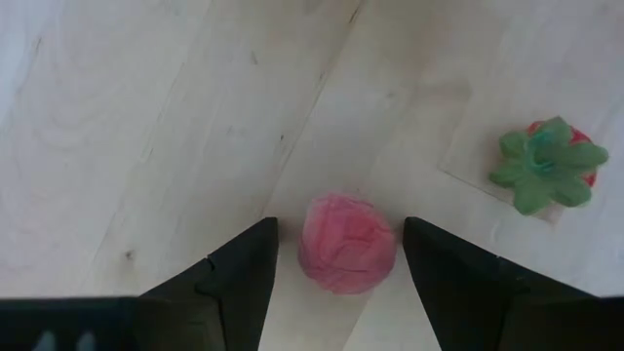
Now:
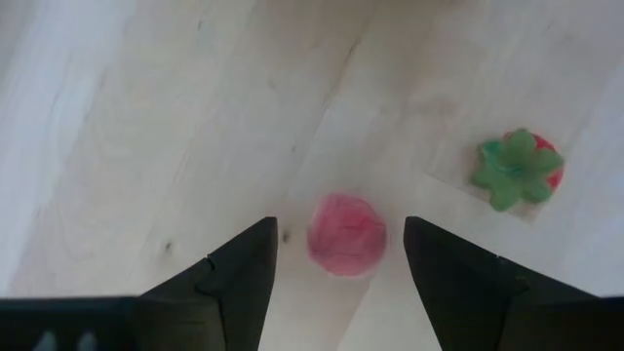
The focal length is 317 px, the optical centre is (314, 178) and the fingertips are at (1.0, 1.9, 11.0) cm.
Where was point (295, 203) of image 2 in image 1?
[283, 206]
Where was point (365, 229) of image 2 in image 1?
[368, 240]
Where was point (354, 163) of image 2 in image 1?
[352, 156]
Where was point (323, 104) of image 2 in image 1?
[317, 85]
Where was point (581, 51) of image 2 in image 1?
out of view
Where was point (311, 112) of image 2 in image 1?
[300, 91]
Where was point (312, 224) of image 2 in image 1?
[306, 232]
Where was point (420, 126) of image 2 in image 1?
[431, 110]
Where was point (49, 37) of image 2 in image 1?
out of view
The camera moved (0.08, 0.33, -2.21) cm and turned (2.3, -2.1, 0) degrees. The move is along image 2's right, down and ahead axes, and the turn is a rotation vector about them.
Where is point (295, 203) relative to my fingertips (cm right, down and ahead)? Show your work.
Match in image 1: (283, 206)
Lens distortion: small
Without the rotation = (283, 206) rotated by (-2.3, 2.1, 0) degrees = (295, 219)
Shift in y = 219 − 203 = 16 px
Pixels from centre = 219 − 178 = 41 px
Depth = (focal length × move down − pixels from centre × move ahead) ÷ shift = (317 × 0.33 − 41 × (-2.21)) ÷ 16 = (104.61 − (-90.61)) ÷ 16 = 195.22 ÷ 16 = 12.2 cm
Right of the camera = (x − centre x) × depth ÷ focal length = (295 − 314) × 12.2 ÷ 317 = -0.7 cm
Down from the camera = (y − centre y) × depth ÷ focal length = (203 − 178) × 12.2 ÷ 317 = 1.0 cm
From the fingertips = (right, down, depth) − fingertips = (-0.7, 1.0, 12.2) − (1.0, 1.9, 11.0) = (-1.7, -0.9, 1.2) cm
Is that point where the fingertips would close? maybe
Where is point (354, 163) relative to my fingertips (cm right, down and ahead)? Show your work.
Match in image 1: (352, 156)
Lens distortion: small
Without the rotation = (352, 156) rotated by (-2.3, 2.1, 0) degrees = (364, 169)
Shift in x = 364 − 354 = 10 px
Pixels from centre = 364 − 314 = 50 px
Depth = (focal length × move right − pixels from centre × move ahead) ÷ shift = (317 × 0.08 − 50 × (-2.21)) ÷ 10 = (25.36 − (-110.5)) ÷ 10 = 135.86 ÷ 10 = 13.6 cm
Right of the camera = (x − centre x) × depth ÷ focal length = (354 − 314) × 13.6 ÷ 317 = 1.7 cm
Down from the camera = (y − centre y) × depth ÷ focal length = (163 − 178) × 13.6 ÷ 317 = -0.6 cm
From the fingertips = (right, down, depth) − fingertips = (1.7, -0.6, 13.6) − (1.0, 1.9, 11.0) = (0.7, -2.5, 2.6) cm
Is that point where the fingertips would close? no
